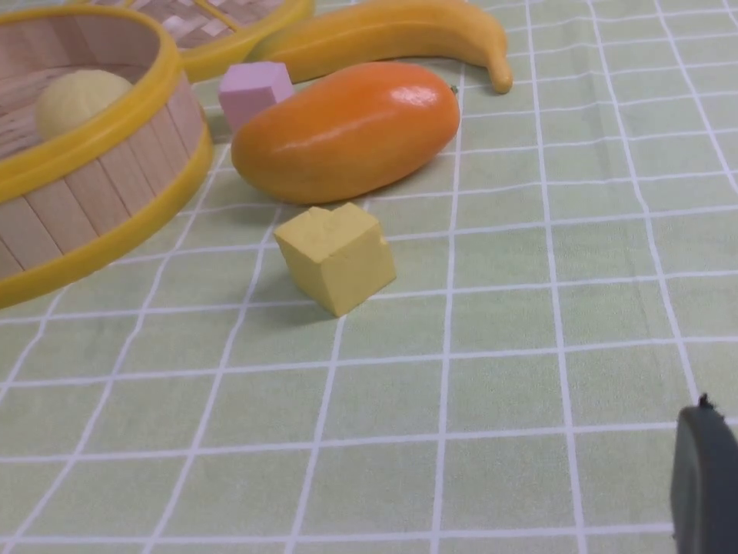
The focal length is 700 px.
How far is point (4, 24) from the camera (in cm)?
45.9
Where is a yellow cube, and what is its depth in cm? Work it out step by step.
Position in the image: (335, 251)
Edge pixels: (311, 207), (364, 300)
Span in the image = sqrt((364 - 311)^2 + (300 - 207)^2) = 107 px
Real span: about 5.0 cm
Distance from the camera = focal length * real span / span in the image = 700 * 5.0 / 107 = 32.7 cm
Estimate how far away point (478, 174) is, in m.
0.39
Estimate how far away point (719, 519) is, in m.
0.08
